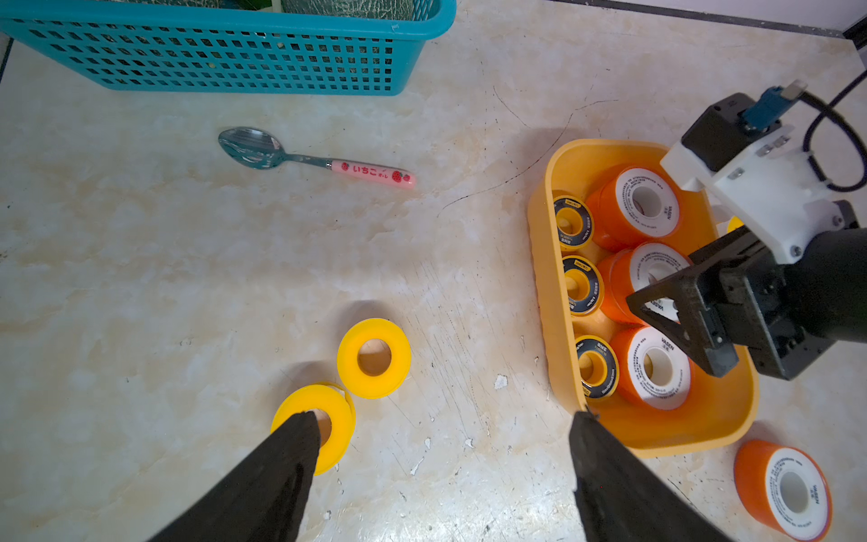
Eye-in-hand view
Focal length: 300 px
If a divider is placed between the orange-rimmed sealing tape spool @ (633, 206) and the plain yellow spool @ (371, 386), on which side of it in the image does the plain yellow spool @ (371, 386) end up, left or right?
left

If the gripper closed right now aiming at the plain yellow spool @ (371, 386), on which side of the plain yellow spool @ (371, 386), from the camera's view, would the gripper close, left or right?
right

